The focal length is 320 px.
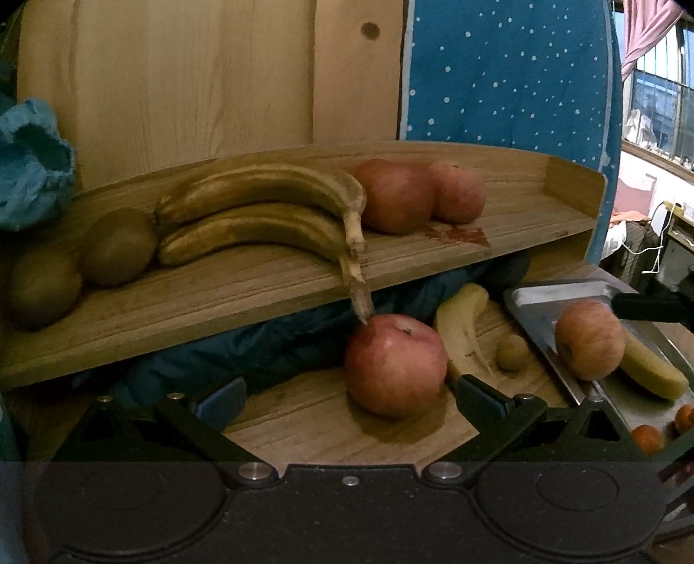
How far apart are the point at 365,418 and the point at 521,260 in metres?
0.243

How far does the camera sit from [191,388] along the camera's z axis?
0.550ft

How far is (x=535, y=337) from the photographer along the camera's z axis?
0.809 feet

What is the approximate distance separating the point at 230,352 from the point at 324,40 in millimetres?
258

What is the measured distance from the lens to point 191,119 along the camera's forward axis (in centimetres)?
21.1

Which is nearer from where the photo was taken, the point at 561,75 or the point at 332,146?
the point at 332,146

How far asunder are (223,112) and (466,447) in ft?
0.904

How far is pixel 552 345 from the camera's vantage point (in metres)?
0.249

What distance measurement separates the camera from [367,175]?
241 millimetres

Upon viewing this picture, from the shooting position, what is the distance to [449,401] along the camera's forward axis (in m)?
0.210

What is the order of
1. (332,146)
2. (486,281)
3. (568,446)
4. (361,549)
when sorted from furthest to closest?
(486,281), (332,146), (568,446), (361,549)

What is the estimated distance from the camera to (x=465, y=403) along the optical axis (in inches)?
4.89

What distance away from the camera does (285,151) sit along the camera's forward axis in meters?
0.237

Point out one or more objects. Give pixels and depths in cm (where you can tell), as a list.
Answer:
- wooden tabletop [330, 427]: 19.2 cm
- banana [651, 367]
- red apple [396, 365]: 17.4 cm
- metal tray [560, 295]: 31.1 cm

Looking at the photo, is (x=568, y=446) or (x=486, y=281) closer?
(x=568, y=446)

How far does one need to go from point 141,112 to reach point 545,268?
473mm

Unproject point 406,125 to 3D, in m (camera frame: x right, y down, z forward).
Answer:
(0.060, -0.183, 0.305)

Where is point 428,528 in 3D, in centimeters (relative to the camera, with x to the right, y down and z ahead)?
(1.3, 3.8, 4.3)
